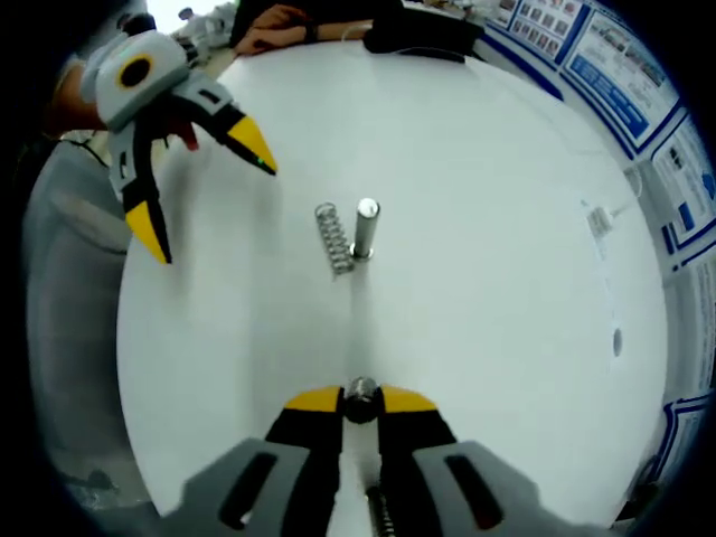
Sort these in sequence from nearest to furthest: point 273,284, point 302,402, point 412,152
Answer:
point 302,402 < point 273,284 < point 412,152

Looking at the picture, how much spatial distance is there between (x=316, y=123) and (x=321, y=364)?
23.2 centimetres

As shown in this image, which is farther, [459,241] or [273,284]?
[459,241]

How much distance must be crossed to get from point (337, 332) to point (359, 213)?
0.08 meters

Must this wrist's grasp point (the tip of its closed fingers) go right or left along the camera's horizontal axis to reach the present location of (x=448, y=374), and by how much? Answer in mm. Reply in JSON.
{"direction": "right", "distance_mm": 56}

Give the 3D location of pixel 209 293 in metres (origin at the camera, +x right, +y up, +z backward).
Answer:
(-0.115, -0.013, -0.151)

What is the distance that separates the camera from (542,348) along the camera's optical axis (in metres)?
0.16

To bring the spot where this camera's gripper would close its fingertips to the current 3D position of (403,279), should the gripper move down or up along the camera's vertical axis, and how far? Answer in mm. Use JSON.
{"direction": "up", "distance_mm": 60}

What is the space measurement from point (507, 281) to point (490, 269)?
0.065 ft

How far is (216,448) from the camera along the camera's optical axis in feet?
0.38

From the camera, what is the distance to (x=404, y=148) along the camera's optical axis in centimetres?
20.7

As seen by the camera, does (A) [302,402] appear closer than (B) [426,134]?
Yes

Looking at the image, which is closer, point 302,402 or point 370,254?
point 302,402

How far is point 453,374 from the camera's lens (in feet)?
0.49

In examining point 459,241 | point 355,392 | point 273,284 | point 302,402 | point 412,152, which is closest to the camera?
point 302,402

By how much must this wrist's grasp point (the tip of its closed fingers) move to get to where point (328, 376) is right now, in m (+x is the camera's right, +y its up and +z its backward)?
(-0.026, -0.003, -0.017)

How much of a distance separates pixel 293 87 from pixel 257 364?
1.093ft

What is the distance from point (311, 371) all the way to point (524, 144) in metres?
0.38

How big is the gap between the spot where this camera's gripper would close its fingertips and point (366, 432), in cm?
4.3

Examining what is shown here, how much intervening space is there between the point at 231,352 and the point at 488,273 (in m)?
0.20

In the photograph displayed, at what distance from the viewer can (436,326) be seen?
0.16m

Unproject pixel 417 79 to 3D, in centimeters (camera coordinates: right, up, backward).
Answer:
(8.7, 30.7, -26.5)

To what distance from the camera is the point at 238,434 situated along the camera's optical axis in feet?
0.40

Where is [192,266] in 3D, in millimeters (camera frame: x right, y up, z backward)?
(-137, 8, -156)

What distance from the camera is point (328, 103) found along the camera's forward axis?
0.23 m

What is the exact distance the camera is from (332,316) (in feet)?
0.51

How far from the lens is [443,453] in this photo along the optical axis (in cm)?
4.9
